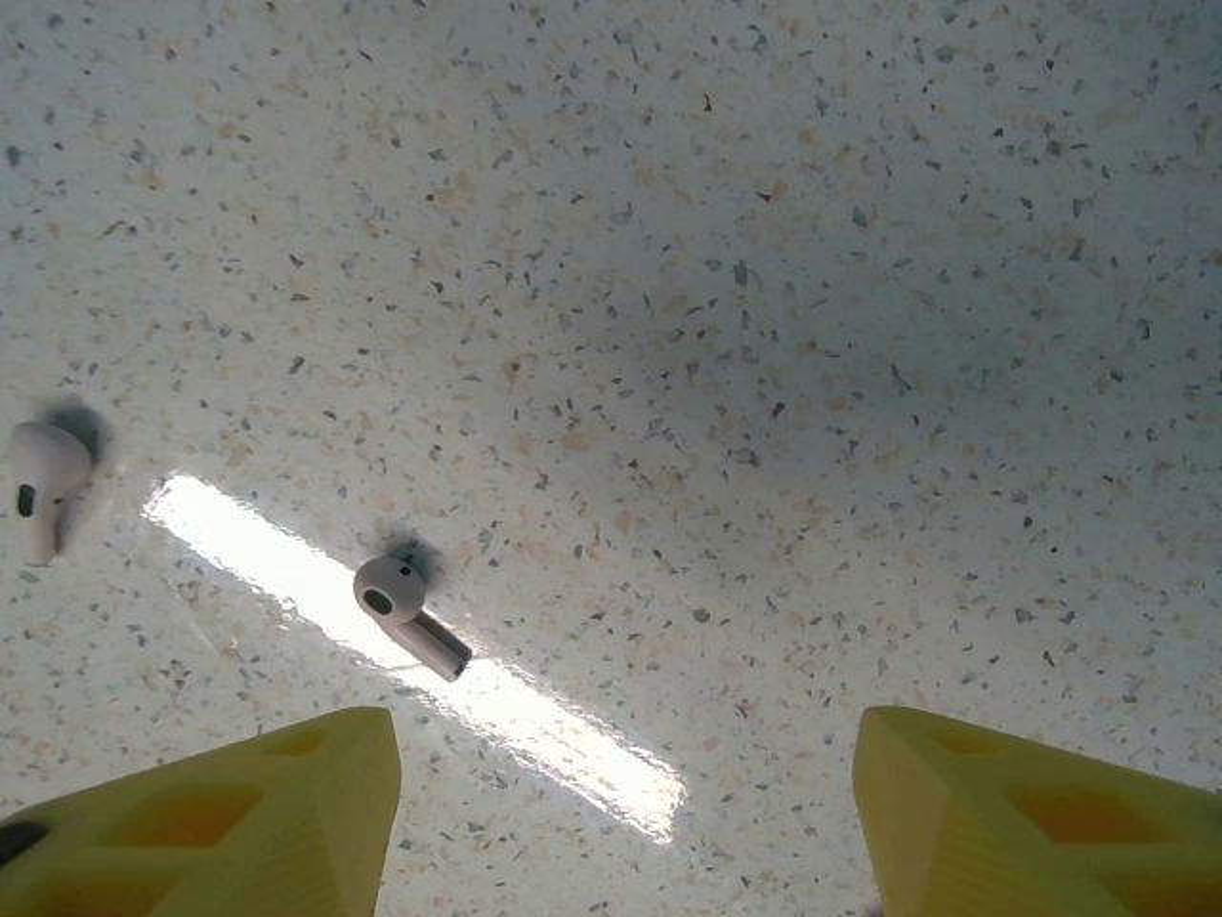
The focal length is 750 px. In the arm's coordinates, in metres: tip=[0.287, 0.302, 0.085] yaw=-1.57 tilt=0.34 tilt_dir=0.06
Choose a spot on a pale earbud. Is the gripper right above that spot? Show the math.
Pale earbud: pixel (411, 616)
Going straight down, the gripper lands at: (629, 583)
Error right in the image ≈ -0.046 m
Error up in the image ≈ -0.004 m
Image right, in the arm's axes = (cos(yaw), sin(yaw)) = (cos(-1.57), sin(-1.57)) = (0.001, -1.000)
Image up, in the arm's axes = (-sin(yaw), cos(yaw)) = (1.000, 0.001)
Move = error right · image right + error up · image up = -0.046 · (0.001, -1.000) + (-0.004) · (1.000, 0.001) = (-0.004, 0.046) m
New position = tip + move = (0.287, 0.302) + (-0.004, 0.046) = (0.283, 0.348) m
Length of the move = √((-0.004)² + 0.046²) = 0.046 m
Lined up (within 0.02 m)? 0.046 ≥ 0.02, so no
